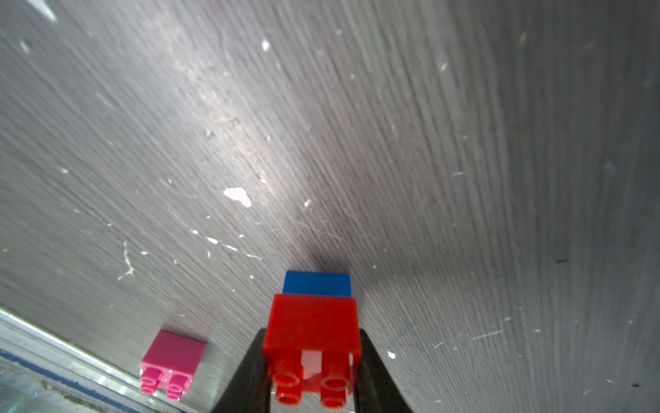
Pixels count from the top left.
Seen from the camera, the blue brick at pixel (x=316, y=284) lies at a depth of 105 millimeters.
Between the pink brick at pixel (x=174, y=352) and the red brick at pixel (x=312, y=333), the one lying at greater depth is the pink brick.
The spot at pixel (x=198, y=316) sits 136 millimeters from the camera.
The distance between the lens and the spot at pixel (x=229, y=40) is 61 millimeters.
For the spot at pixel (x=552, y=370) versus the spot at pixel (x=121, y=165), closer to the camera is the spot at pixel (x=121, y=165).
The spot at pixel (x=452, y=316) is at a depth of 119 millimeters.
Measured from the camera, the spot at pixel (x=275, y=334) is 79 millimeters away.
